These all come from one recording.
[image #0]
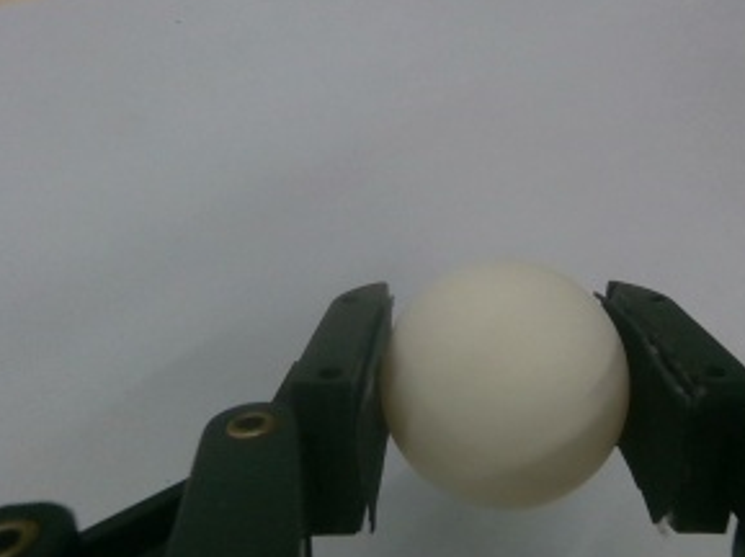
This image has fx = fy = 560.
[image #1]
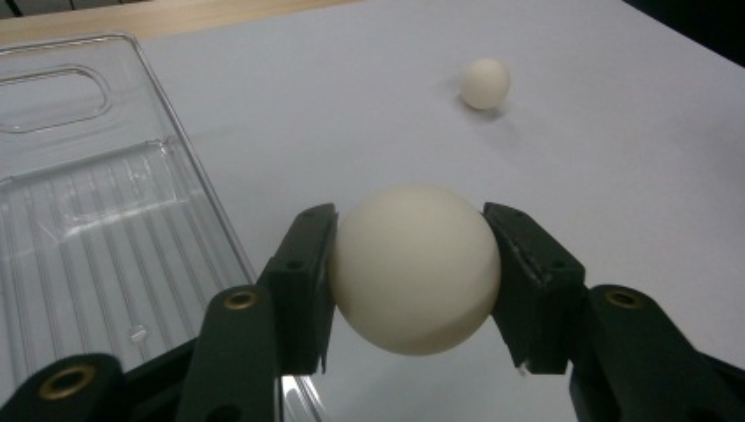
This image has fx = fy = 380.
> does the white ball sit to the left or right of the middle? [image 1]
Right.
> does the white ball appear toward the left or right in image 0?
Right.
